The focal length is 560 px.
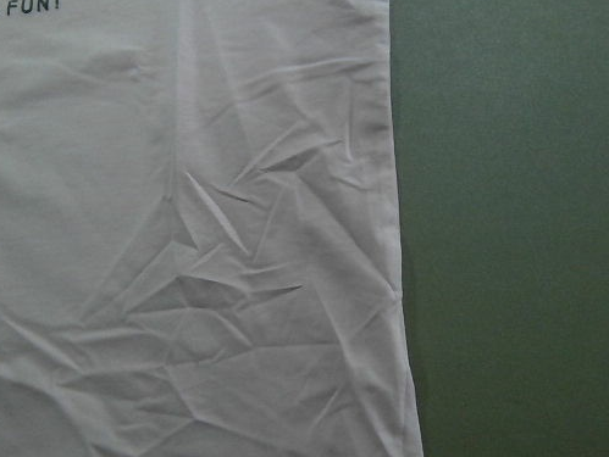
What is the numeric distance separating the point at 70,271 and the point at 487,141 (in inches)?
8.46

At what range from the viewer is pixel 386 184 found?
268mm

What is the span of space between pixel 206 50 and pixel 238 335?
151mm

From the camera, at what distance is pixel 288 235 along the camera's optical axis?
27.1 cm

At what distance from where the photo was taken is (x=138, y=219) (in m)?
0.29

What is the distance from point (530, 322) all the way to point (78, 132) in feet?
0.80

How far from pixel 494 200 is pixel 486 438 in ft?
0.34

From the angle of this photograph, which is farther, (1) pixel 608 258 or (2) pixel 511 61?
(2) pixel 511 61

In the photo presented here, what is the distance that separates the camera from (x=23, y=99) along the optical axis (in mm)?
314

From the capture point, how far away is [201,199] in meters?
0.28

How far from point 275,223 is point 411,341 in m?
0.09

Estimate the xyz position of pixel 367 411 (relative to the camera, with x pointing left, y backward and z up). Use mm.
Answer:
(-28, -247, -80)

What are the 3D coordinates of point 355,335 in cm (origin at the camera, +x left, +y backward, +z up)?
(-2.3, -25.4, -4.8)

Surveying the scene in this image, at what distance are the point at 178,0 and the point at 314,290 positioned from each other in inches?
7.02

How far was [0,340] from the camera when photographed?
0.28 metres

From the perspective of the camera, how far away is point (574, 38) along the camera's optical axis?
270 millimetres

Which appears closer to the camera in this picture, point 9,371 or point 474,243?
point 474,243

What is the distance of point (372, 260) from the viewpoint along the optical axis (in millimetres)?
261

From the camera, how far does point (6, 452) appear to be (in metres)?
0.27

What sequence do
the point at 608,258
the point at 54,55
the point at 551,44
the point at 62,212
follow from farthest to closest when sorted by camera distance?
the point at 54,55, the point at 62,212, the point at 551,44, the point at 608,258

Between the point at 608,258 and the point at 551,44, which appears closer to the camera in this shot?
the point at 608,258

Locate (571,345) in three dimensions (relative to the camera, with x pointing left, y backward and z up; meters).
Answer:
(-0.115, -0.241, -0.050)

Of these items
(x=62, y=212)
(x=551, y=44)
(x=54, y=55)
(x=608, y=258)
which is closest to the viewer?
(x=608, y=258)
